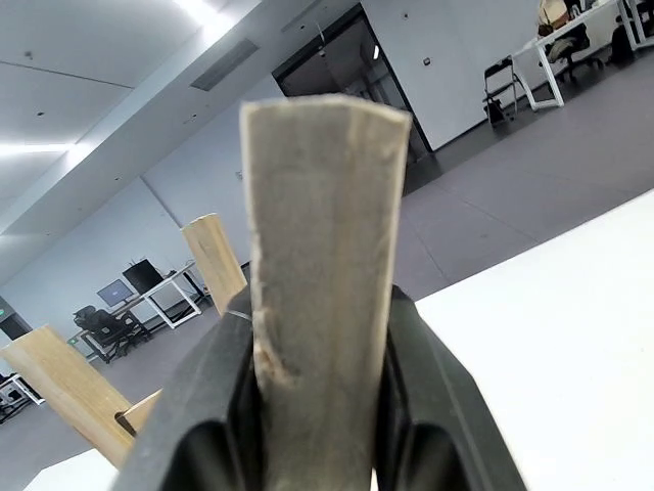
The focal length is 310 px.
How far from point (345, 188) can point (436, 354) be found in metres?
0.038

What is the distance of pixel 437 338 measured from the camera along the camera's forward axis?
6.7cm

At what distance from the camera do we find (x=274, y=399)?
61 millimetres

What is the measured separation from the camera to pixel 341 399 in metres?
0.061

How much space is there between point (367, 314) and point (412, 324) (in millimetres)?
16

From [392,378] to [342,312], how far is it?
1.6 cm

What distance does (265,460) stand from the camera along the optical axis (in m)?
0.065

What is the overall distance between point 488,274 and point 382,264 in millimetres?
369

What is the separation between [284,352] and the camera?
58mm

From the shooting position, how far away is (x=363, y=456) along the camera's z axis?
6.5 centimetres

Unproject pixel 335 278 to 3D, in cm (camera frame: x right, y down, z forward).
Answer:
(0.2, 0.3, 5.7)

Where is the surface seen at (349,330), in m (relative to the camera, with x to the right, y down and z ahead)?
(0.004, 0.013, 0.058)

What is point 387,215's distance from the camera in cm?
5.8

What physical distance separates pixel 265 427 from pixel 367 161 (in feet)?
0.183

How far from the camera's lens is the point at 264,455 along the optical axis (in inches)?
2.55

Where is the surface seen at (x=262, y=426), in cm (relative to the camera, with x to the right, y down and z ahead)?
(-1.3, 3.3, 6.3)

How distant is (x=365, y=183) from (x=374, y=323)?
0.026 m

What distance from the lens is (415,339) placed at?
0.065 m
